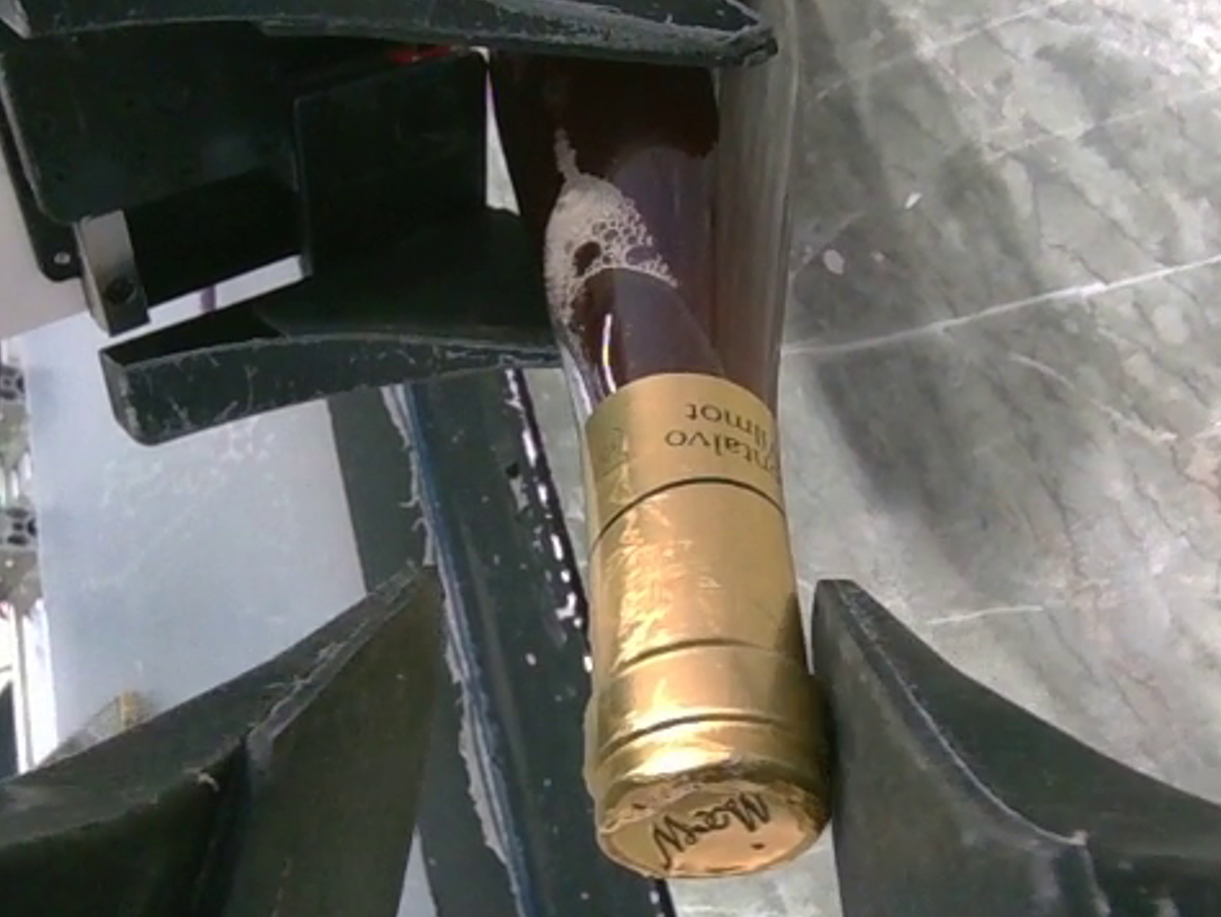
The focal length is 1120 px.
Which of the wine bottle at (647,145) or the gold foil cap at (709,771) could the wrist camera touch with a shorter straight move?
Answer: the gold foil cap
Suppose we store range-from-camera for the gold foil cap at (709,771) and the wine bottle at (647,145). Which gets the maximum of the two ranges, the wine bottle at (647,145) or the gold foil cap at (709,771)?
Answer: the wine bottle
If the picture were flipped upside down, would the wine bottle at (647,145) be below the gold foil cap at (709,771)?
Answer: yes
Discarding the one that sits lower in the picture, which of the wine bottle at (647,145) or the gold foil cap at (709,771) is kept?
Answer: the wine bottle
